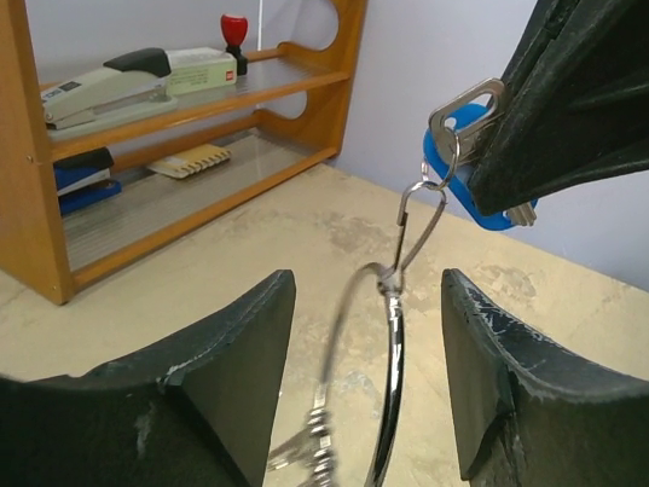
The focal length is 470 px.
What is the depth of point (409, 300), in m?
0.533
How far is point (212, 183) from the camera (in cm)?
67.7
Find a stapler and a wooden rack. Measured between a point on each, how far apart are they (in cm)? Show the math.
Stapler: at (125, 91), depth ≈ 45.2 cm
Wooden rack: at (57, 254), depth ≈ 40.9 cm
Offset across the image ≈ 15.8 cm
Depth offset = 45.2 - 40.9 = 4.3 cm
Total distance = √(offset across the image² + depth offset²) = √(15.8² + 4.3²) = 16.4 cm
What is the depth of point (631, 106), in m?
0.120
